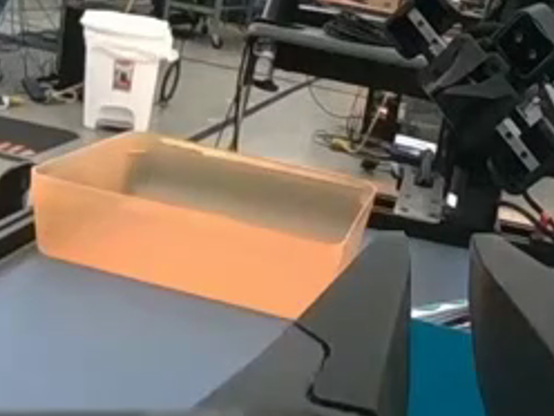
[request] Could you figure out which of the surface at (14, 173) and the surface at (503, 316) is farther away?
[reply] The surface at (14, 173).
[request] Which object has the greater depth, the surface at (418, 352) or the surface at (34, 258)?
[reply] The surface at (34, 258).
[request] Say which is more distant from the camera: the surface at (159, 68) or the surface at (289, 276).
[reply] The surface at (159, 68).
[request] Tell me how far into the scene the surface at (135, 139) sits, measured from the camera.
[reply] 0.753 m.
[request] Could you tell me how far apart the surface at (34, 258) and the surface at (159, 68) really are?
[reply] 3.339 m.
